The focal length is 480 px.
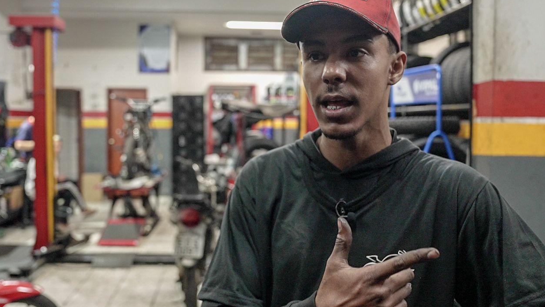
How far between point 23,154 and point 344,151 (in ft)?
24.5

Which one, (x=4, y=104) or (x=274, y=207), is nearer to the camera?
(x=274, y=207)

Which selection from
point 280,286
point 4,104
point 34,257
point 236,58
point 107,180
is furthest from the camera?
point 236,58

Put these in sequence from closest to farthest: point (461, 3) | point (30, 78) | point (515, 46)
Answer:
1. point (515, 46)
2. point (461, 3)
3. point (30, 78)

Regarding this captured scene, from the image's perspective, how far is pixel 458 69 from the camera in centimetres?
282

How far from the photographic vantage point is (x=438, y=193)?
102 cm

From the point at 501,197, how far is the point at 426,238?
18 cm

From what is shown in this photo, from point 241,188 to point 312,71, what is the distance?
31 centimetres

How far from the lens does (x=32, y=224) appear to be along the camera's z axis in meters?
6.79

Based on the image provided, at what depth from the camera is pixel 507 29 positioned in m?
2.20

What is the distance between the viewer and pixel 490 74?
2.26 m

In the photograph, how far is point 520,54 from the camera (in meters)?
2.19

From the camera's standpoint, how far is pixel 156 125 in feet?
33.2

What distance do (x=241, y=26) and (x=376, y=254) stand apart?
938 cm

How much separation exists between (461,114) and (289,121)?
849 cm

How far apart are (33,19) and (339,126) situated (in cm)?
465

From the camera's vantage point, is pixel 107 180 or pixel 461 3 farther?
pixel 107 180

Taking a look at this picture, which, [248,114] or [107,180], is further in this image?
[107,180]

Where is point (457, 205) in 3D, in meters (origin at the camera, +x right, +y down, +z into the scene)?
(0.38, 0.11, 1.01)

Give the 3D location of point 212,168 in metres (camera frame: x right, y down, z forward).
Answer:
(-0.64, 0.16, 5.16)

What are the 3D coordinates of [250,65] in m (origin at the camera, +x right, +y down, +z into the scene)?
(-0.51, -2.01, 11.11)

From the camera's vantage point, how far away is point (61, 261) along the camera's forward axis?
194 inches

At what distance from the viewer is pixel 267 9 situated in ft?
29.0
